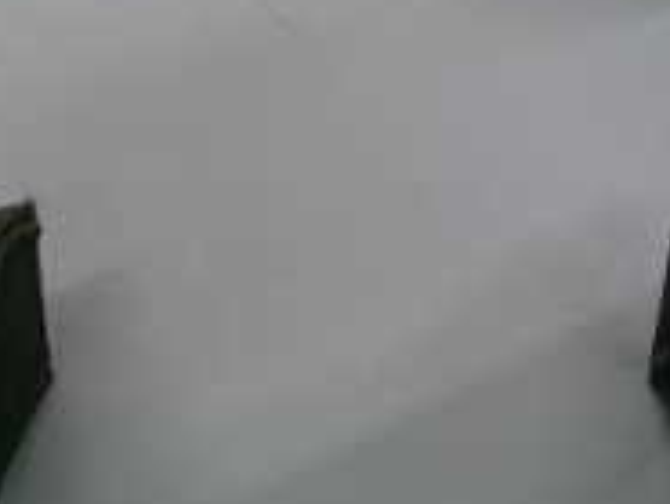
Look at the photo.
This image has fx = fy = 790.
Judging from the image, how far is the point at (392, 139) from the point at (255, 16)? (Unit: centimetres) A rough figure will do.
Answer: ~3 centimetres
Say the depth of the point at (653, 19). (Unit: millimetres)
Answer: Its depth is about 134 millimetres.
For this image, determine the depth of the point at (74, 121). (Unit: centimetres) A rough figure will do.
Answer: I'd say 12 centimetres.
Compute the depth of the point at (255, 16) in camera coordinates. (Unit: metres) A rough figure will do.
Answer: Maybe 0.13 metres.
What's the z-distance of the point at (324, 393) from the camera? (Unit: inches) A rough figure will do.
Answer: I'd say 4 inches.
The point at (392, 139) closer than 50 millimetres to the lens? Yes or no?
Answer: No
